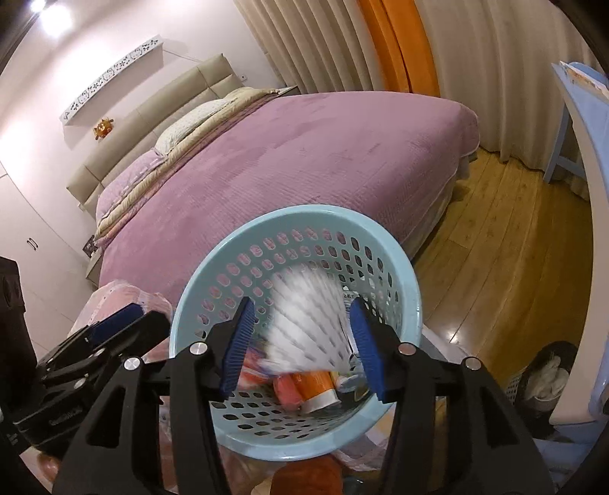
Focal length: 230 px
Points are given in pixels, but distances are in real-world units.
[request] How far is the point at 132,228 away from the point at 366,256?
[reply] The straight-line distance between the point at 132,228 and the point at 366,256 is 53.5 inches.
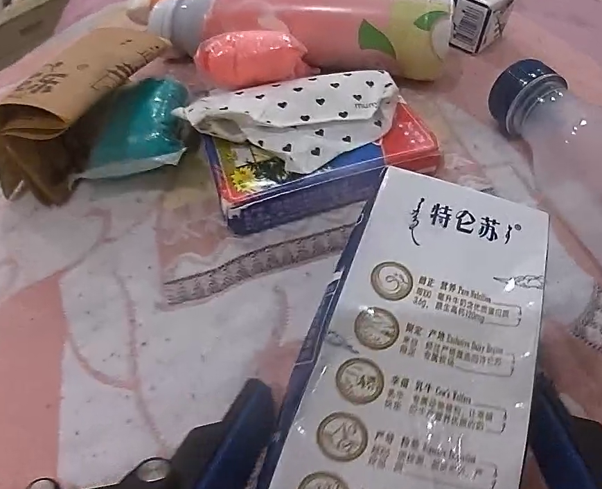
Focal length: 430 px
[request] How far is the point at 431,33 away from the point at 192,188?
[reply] The straight-line distance between the point at 431,33 and the point at 192,188 is 5.2 inches.
